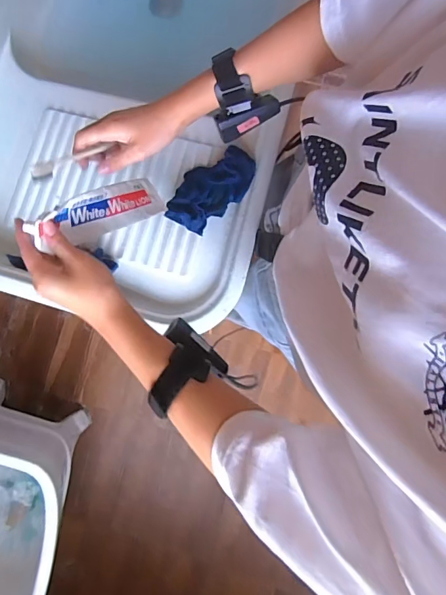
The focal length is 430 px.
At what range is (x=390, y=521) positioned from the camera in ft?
0.814

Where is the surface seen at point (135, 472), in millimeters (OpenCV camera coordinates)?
(-272, 482, 1368)

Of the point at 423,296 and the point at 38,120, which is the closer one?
the point at 423,296

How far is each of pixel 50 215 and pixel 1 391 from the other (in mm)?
1094

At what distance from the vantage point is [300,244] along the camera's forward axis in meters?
0.360

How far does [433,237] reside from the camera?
0.219m

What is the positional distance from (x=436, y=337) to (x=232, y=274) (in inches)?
15.74

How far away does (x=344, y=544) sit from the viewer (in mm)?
259

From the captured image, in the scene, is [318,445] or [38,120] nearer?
[318,445]

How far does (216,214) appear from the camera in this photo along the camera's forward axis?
1.981 feet

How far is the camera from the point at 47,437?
3.663ft

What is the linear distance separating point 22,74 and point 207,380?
0.581 m

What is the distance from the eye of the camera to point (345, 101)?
0.927 ft

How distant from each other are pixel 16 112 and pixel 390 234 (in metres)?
0.631

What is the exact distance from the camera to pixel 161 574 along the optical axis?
4.580 ft

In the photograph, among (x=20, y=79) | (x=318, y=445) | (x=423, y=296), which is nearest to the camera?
(x=423, y=296)

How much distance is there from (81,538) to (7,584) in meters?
0.428

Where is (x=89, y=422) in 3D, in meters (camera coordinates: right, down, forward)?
(-0.413, 0.351, 1.348)

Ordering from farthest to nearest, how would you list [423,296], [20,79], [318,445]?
[20,79] > [318,445] > [423,296]

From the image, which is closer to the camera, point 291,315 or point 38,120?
point 291,315

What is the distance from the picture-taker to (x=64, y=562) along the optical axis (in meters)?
1.416

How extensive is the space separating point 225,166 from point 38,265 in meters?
0.296

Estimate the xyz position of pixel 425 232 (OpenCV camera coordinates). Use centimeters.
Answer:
(9.7, -3.6, 22.3)
